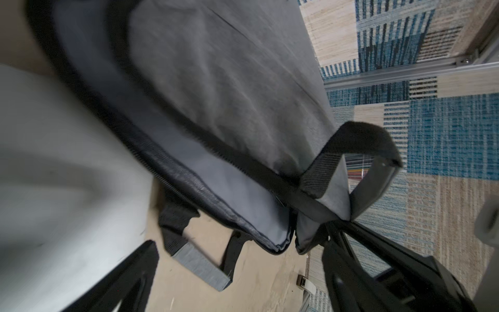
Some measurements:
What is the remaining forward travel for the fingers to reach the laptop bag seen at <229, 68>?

Roughly 59 mm ahead of the tips.

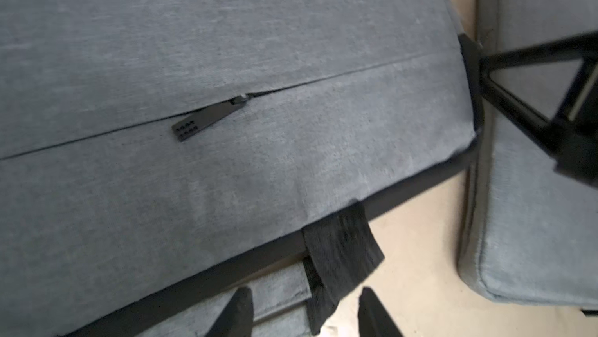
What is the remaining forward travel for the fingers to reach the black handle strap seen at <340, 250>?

Roughly 47 mm ahead of the tips.

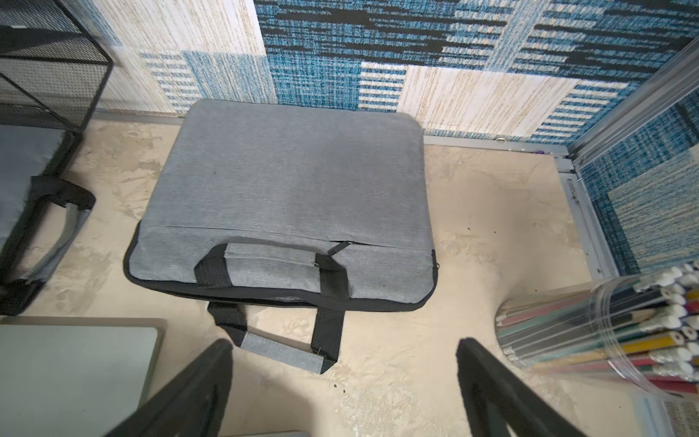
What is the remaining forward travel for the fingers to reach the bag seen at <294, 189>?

Roughly 279 mm ahead of the tips.

